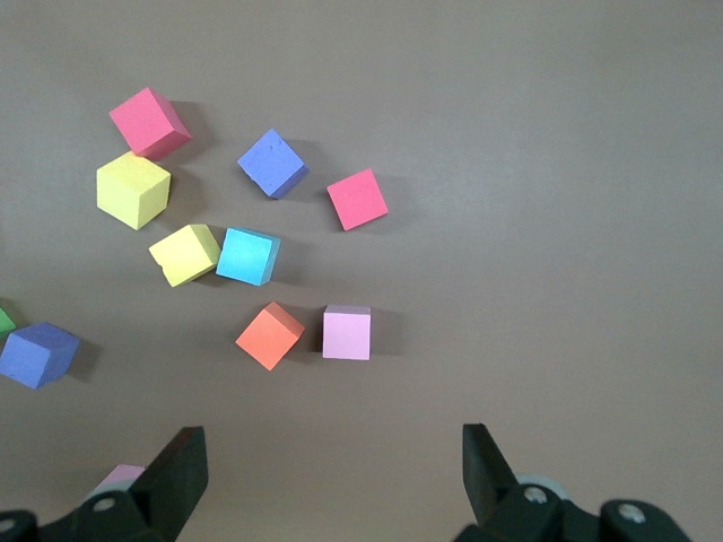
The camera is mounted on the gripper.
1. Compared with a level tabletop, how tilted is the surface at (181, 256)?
0 deg
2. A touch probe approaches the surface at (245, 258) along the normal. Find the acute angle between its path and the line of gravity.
0 deg
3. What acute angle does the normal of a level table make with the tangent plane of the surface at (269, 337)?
89 deg
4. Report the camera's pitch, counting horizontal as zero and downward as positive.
84 deg
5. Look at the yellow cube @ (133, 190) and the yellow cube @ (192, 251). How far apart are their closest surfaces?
2.8 centimetres
